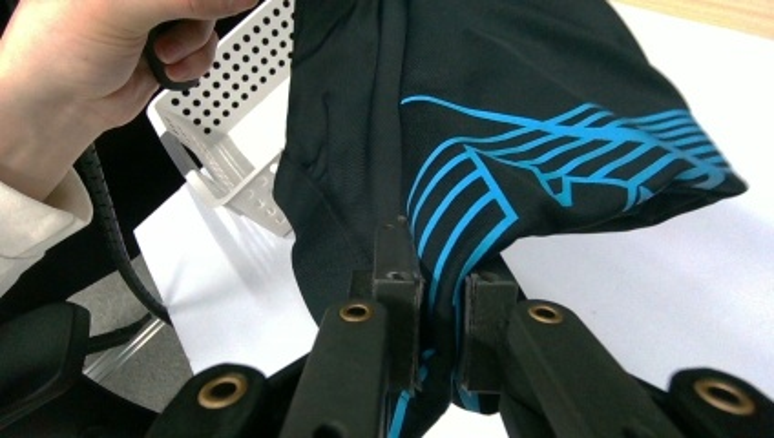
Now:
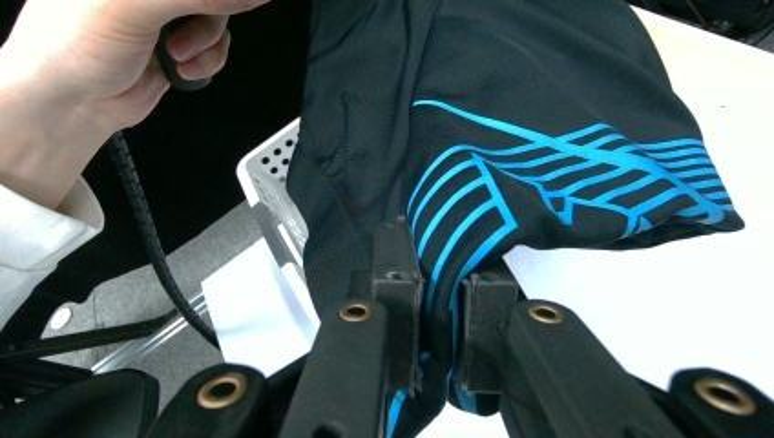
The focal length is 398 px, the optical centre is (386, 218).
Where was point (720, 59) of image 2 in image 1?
out of view
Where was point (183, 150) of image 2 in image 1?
[131, 148]
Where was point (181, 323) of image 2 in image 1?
[156, 327]
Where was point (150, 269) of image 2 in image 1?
[118, 277]
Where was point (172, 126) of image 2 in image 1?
hidden
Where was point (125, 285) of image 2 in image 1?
[96, 300]
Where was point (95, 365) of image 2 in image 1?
hidden
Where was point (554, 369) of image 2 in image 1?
on the gripper
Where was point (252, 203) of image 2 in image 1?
[160, 135]
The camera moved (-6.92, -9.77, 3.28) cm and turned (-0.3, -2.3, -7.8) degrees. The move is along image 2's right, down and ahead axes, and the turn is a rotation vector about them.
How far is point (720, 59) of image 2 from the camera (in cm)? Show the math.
In image 1: out of view, so can't triangulate
Estimated depth ≈ 39.4 cm
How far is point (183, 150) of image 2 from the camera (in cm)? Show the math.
In image 1: (131, 148)
Lens distortion: small
Corrected for the turn = (131, 148) rotated by (0.3, 2.3, 7.8) degrees = (164, 115)
Parallax in y = 115 - 150 = -35 px
Pixels from centre = 115 - 218 = -103 px
Depth = (focal length · move down - pixels from centre · move ahead) / parallax = (398 · (-9.77) - (-103) · 3.28) / (-35) = (-3888.46 - (-337.84)) / (-35) = -3550.62 / (-35) = 101.4 cm
